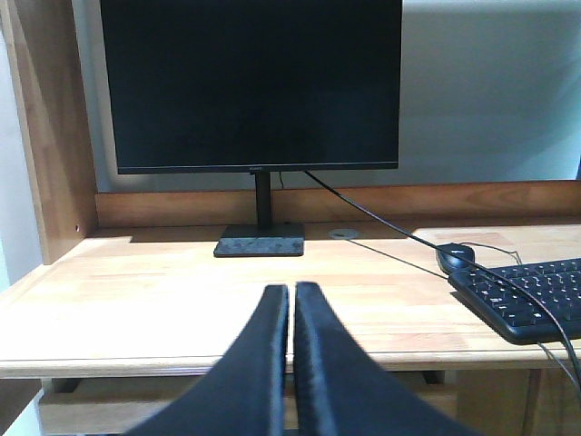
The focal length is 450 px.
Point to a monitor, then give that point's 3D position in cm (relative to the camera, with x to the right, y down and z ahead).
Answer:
(251, 86), at (-7.8, -22.4, 84.9)

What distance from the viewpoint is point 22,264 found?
838 millimetres

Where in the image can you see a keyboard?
(526, 295)

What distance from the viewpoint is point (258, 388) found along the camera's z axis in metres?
0.070

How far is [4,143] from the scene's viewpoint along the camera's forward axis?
2.515 ft

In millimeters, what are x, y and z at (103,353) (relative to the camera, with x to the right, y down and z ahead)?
(-233, 186, 556)

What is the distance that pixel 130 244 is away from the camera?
0.919 meters

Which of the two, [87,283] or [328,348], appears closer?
[328,348]

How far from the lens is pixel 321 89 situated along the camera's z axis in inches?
33.61

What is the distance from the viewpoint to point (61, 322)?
24.75 inches

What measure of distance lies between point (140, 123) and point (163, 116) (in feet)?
0.154

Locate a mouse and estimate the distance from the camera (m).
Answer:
(454,261), 0.779 m

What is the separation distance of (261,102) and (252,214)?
0.904 feet

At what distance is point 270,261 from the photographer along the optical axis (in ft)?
2.716

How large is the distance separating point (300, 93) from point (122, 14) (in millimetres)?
352

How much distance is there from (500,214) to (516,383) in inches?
22.38

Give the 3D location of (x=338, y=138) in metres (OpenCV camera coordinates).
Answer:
(0.090, -0.129, 0.877)

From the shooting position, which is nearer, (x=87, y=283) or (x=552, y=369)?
(x=552, y=369)

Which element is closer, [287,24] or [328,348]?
[328,348]

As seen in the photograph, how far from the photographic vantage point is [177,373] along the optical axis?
553 mm
